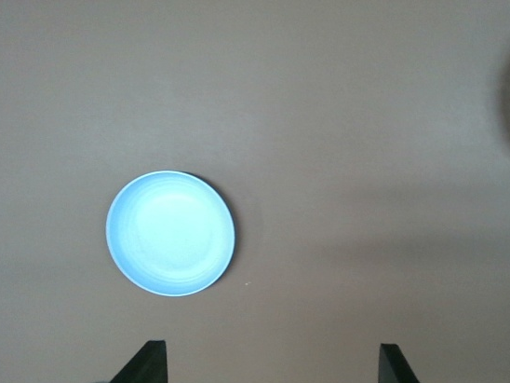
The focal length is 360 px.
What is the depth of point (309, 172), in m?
0.568
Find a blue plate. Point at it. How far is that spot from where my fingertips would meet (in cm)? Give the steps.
Where the fingertips would meet: pixel (273, 364), depth ≈ 16.4 cm
Blue plate: pixel (169, 223), depth ≈ 57.5 cm
Forward = object depth - fingertip depth = 57.5 - 16.4 = 41.1 cm
Right of the fingertips ≈ -19.1 cm
Down from the fingertips ≈ -6.9 cm
Distance = √(forward² + right² + down²) = √(41.1² + (-19.1)² + (-6.9)²) = 45.8 cm
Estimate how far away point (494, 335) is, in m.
0.619
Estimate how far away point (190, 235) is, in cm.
57.9
